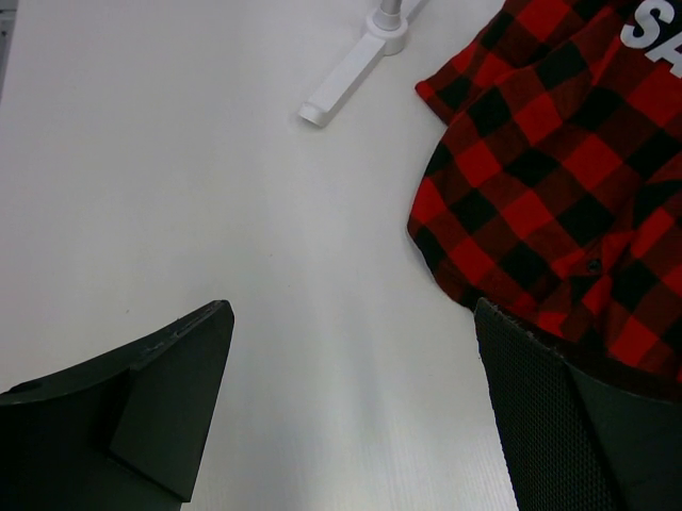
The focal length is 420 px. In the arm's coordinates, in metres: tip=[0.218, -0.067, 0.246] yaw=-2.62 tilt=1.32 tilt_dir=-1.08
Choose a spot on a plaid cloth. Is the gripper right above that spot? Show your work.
Plaid cloth: at (546, 213)
Spot straight below the gripper: (321, 394)
Error right in the picture ≈ 0.212 m
Error up in the picture ≈ 0.166 m
Picture right, in the arm's axes = (cos(yaw), sin(yaw)) = (cos(-2.62), sin(-2.62)) = (-0.867, -0.498)
Picture up, in the arm's axes = (-sin(yaw), cos(yaw)) = (0.498, -0.867)
Move = error right * picture right + error up * picture up = 0.212 * (-0.867, -0.498) + 0.166 * (0.498, -0.867) = (-0.101, -0.249) m
Goal = tip + move = (0.218, -0.067) + (-0.101, -0.249) = (0.117, -0.316) m
Distance to move = sqrt((-0.101)^2 + (-0.249)^2) = 0.269 m
Lined up (within 0.02 m)? 0.269 >= 0.02, so no
